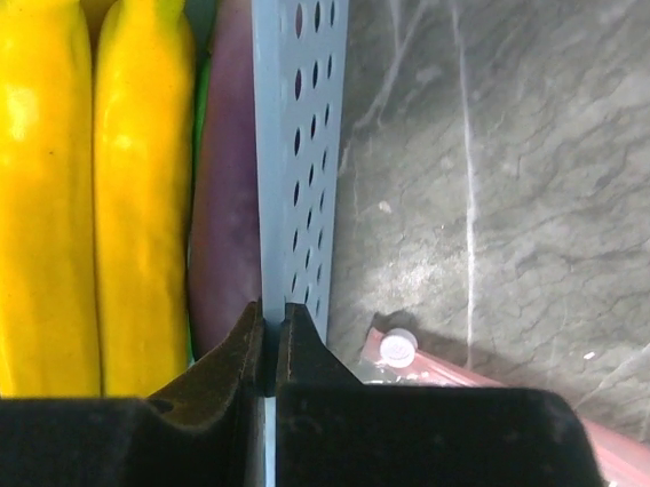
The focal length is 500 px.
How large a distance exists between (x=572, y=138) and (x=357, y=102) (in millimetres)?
78

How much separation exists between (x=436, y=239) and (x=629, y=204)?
70 millimetres

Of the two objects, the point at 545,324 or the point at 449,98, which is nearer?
the point at 449,98

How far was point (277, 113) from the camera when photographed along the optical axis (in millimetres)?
106

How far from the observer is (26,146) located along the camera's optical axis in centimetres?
14.4

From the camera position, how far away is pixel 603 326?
208 millimetres

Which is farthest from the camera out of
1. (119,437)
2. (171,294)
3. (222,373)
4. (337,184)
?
(337,184)

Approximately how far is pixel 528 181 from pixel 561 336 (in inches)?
2.82

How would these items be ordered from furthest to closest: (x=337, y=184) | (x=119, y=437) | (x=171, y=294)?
1. (x=337, y=184)
2. (x=171, y=294)
3. (x=119, y=437)

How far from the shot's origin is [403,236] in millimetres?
212

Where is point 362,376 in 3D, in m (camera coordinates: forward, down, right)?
(0.250, 0.067, 0.018)

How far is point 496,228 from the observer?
20.1 centimetres

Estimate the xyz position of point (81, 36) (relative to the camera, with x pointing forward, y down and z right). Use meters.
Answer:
(0.146, -0.063, -0.074)

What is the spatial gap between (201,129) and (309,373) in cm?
10.1

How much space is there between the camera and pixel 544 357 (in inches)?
8.69

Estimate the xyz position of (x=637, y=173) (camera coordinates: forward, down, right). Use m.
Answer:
(0.181, -0.025, 0.111)

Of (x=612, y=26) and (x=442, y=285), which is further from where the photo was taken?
(x=442, y=285)

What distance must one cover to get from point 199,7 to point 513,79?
0.367 ft

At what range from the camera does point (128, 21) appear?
5.76 inches

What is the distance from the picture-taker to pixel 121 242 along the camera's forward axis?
0.162 meters

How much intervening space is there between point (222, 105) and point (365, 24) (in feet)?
0.217

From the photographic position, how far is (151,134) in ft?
0.507
